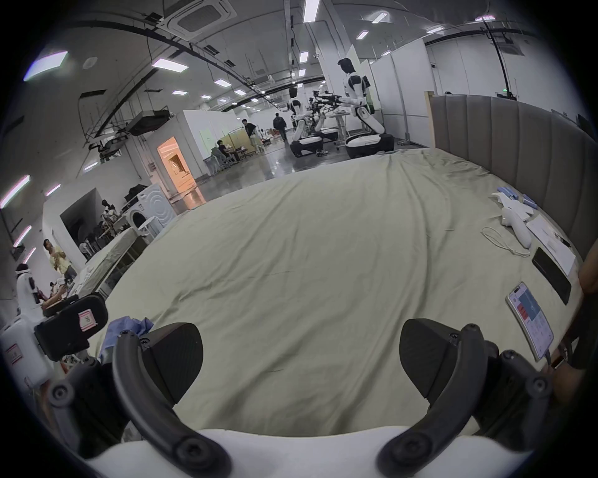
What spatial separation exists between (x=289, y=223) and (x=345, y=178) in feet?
1.161

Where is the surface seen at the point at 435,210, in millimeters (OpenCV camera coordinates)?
(366, -78, 382)

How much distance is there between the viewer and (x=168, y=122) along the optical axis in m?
4.867

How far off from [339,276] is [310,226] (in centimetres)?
20.3

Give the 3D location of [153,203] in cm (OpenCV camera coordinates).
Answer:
(-225.0, -56.0, 211.4)

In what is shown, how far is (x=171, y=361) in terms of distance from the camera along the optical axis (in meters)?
0.056

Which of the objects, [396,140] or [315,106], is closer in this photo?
[396,140]

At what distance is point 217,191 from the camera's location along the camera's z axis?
4059 mm

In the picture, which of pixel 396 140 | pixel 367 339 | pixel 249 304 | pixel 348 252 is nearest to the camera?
pixel 367 339

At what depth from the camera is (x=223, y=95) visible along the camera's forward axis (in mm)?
5835

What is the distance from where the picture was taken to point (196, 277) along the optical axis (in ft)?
1.485

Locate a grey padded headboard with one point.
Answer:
(518,146)

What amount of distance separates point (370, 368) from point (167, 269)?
704 mm

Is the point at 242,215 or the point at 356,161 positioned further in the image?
the point at 356,161

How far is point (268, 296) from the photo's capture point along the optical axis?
1.101ft

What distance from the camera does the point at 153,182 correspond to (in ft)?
18.268

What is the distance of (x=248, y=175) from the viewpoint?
4271mm

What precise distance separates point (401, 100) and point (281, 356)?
148.83 inches
